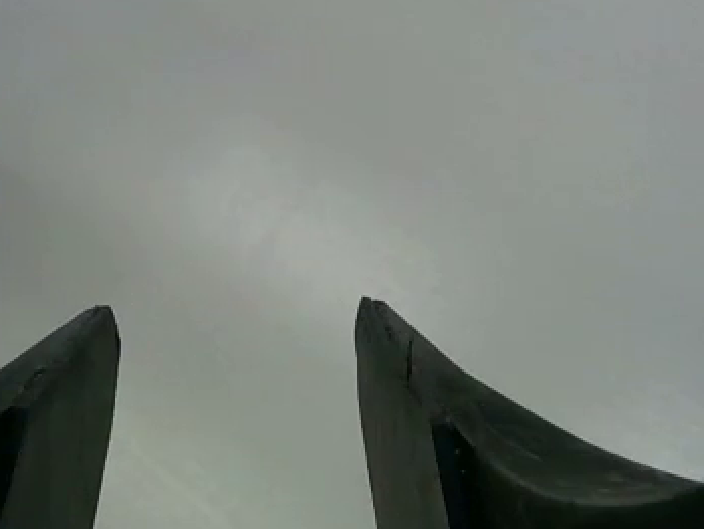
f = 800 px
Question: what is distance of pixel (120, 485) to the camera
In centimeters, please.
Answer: 42 cm

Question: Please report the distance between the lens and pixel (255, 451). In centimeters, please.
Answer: 41 cm

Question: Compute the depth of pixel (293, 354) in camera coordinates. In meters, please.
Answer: 0.42 m

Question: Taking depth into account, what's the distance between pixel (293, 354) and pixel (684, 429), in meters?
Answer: 0.19 m

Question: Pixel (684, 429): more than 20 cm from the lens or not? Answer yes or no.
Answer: yes

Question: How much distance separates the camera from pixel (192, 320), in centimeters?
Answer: 43 cm

